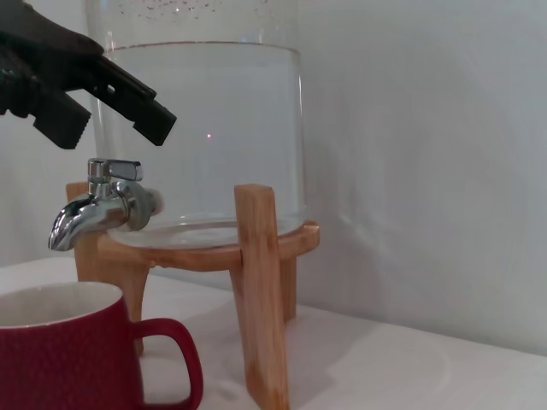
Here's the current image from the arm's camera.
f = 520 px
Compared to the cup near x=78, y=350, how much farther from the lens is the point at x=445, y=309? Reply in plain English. Relative to the camera, the point at x=445, y=309 is deeper than the cup near x=78, y=350 by 19.0 cm.
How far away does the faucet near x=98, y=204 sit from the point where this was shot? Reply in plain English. The camera depth at the faucet near x=98, y=204 is 32.3 cm.
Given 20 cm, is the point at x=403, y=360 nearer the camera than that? nope
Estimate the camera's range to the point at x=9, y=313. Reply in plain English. The depth of the point at x=9, y=313 is 30.2 cm.
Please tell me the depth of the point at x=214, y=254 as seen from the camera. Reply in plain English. The z-distance from the camera to the point at x=214, y=254 is 32.8 cm.
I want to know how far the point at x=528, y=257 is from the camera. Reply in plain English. The camera sees the point at x=528, y=257 at a depth of 40.5 cm.
